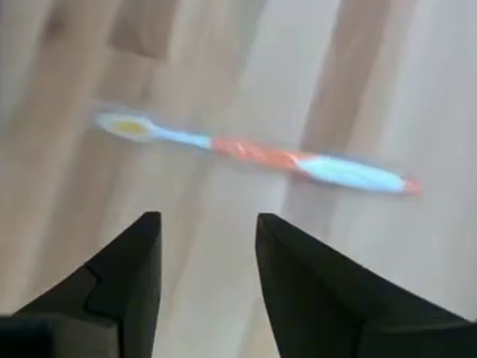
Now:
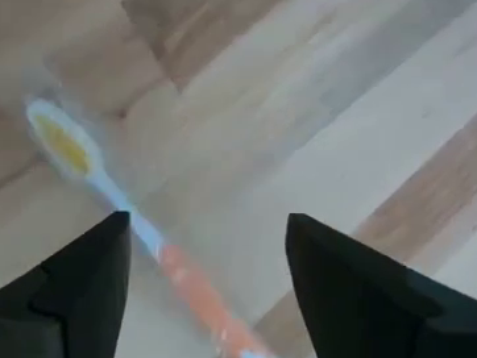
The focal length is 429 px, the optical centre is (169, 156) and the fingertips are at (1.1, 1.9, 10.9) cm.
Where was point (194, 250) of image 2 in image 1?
[233, 130]
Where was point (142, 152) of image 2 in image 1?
[169, 103]
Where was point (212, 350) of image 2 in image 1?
[283, 173]
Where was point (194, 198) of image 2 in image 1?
[212, 106]
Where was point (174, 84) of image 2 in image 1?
[161, 60]
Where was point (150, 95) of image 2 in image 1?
[155, 75]
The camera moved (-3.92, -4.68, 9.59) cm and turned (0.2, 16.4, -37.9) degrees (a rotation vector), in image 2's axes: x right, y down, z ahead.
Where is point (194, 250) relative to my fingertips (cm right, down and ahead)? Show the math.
In image 1: (233, 130)
Lens distortion: small
Without the rotation = (233, 130) rotated by (-0.2, -16.4, 37.9) degrees = (120, 137)
Disparity in y = 137 - 250 = -113 px
Pixels from centre = 137 - 156 = -19 px
Depth = (focal length * move down - pixels from centre * move ahead) / disparity = (429 * (-4.68) - (-19) * 9.59) / (-113) = (-2007.72 - (-182.21)) / (-113) = -1825.51 / (-113) = 16.2 cm
Right of the camera = (x - centre x) * depth / focal length = (194 - 169) * 16.2 / 429 = 0.9 cm
Down from the camera = (y - centre y) * depth / focal length = (250 - 156) * 16.2 / 429 = 3.5 cm
Offset = (right, down, depth) - fingertips = (0.9, 3.5, 16.2) - (1.1, 1.9, 10.9) = (-0.2, 1.6, 5.3) cm
Between the fingers? no
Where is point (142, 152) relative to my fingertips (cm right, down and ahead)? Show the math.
In image 1: (169, 103)
Lens distortion: small
Without the rotation = (169, 103) rotated by (-0.2, -16.4, 37.9) degrees = (86, 74)
Disparity in y = 74 - 152 = -78 px
Pixels from centre = 74 - 156 = -82 px
Depth = (focal length * move down - pixels from centre * move ahead) / disparity = (429 * (-4.68) - (-82) * 9.59) / (-78) = (-2007.72 - (-786.38)) / (-78) = -1221.34 / (-78) = 15.7 cm
Right of the camera = (x - centre x) * depth / focal length = (142 - 169) * 15.7 / 429 = -1.0 cm
Down from the camera = (y - centre y) * depth / focal length = (152 - 156) * 15.7 / 429 = -0.1 cm
Offset = (right, down, depth) - fingertips = (-1.0, -0.1, 15.7) - (1.1, 1.9, 10.9) = (-2.1, -2.0, 4.8) cm
Between the fingers? no
